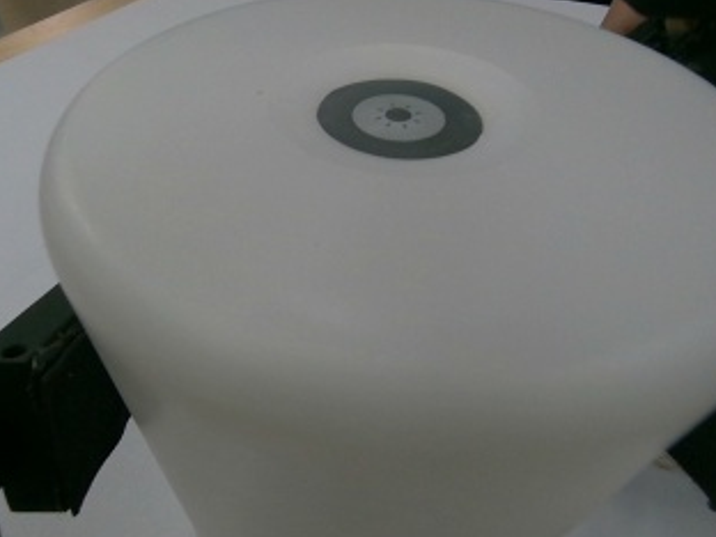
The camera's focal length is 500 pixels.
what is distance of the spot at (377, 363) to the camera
Approx. 4.0 cm
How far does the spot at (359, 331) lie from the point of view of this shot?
Approx. 4.2 cm
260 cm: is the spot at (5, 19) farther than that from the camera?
No
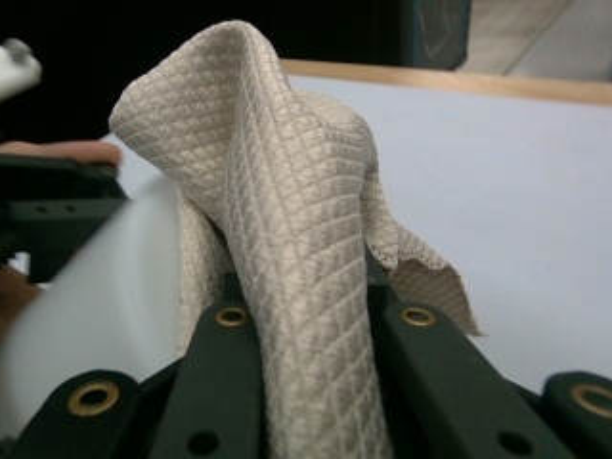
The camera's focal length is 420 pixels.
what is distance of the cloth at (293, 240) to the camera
Approx. 7.2 cm
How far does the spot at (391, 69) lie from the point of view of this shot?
Approx. 50.7 cm
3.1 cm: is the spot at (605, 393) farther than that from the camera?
Yes
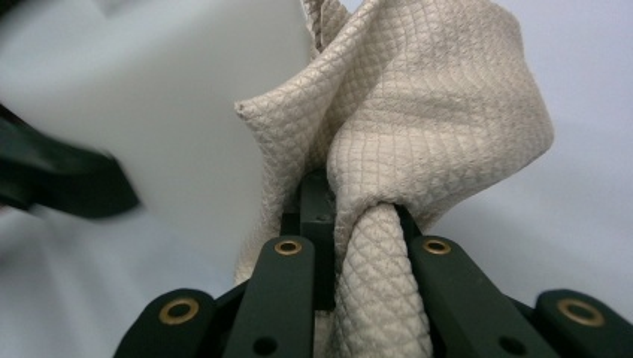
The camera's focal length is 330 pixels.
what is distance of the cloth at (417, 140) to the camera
Approx. 8.6 cm
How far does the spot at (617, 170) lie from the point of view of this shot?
Approx. 13.3 cm
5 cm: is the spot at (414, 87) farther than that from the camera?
Yes
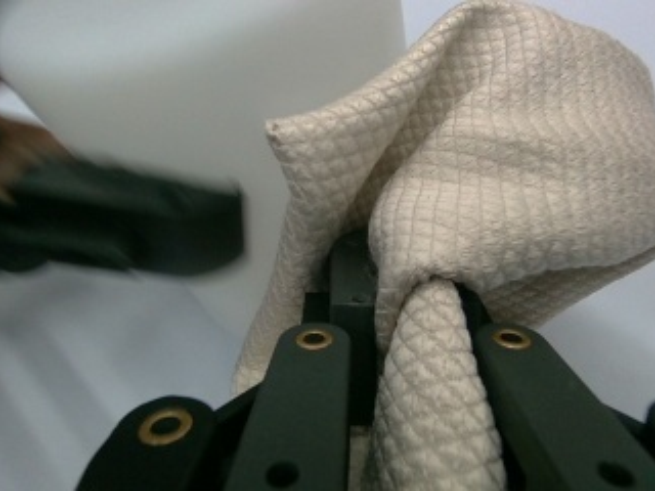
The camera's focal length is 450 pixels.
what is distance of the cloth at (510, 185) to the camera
Approx. 8.5 cm
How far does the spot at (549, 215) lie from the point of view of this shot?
Approx. 8.1 cm
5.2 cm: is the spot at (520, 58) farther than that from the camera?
Yes
